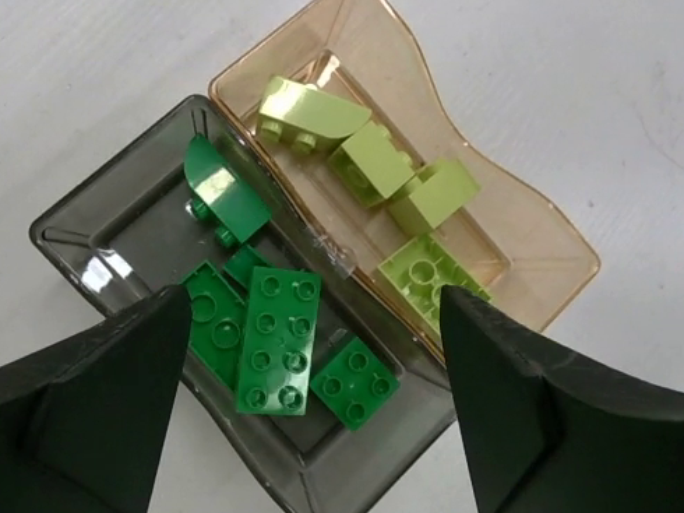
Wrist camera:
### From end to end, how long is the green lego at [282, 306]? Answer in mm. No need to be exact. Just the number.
63

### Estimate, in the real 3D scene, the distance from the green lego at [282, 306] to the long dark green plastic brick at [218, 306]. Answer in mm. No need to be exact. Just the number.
31

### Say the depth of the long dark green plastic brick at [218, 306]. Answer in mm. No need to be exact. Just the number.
248

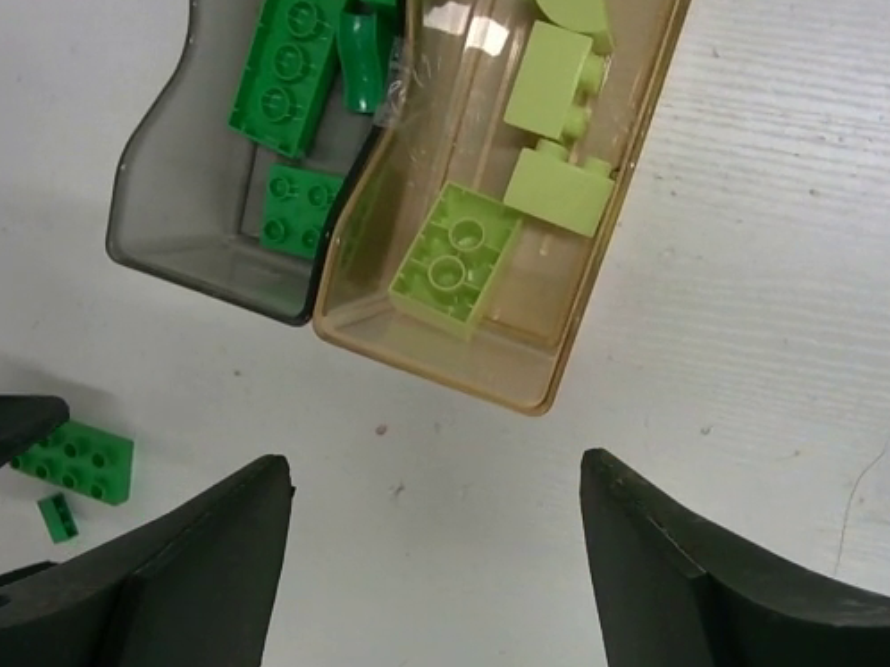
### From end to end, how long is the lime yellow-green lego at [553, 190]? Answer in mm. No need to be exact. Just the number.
31

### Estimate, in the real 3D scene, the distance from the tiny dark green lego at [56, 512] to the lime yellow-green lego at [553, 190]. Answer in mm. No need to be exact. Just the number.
290

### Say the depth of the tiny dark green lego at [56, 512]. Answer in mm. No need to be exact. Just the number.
348

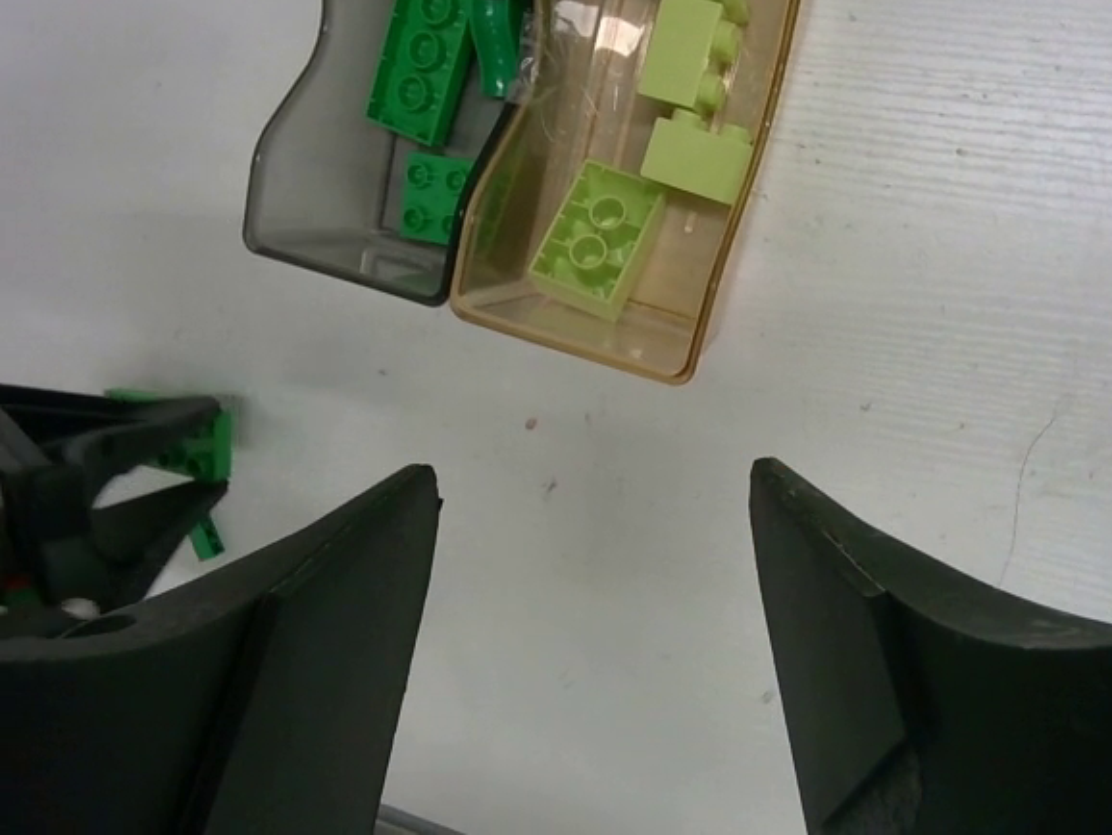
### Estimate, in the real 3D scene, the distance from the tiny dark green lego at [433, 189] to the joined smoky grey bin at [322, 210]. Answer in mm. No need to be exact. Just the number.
44

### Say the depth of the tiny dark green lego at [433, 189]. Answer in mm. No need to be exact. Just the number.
279

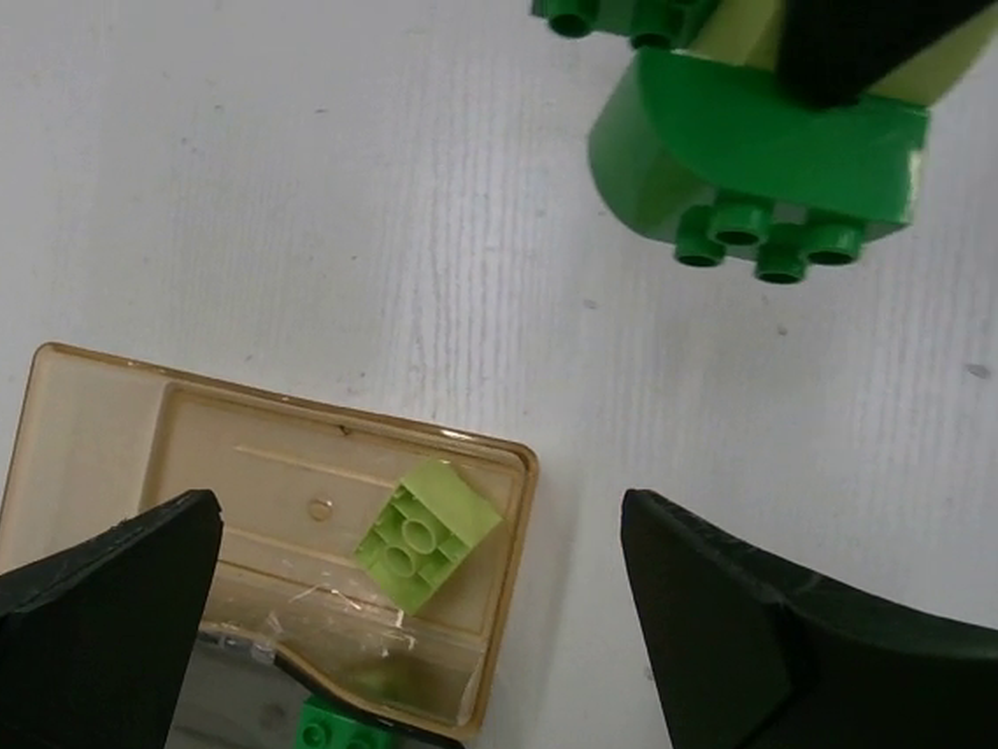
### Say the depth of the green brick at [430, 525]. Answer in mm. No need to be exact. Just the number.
219

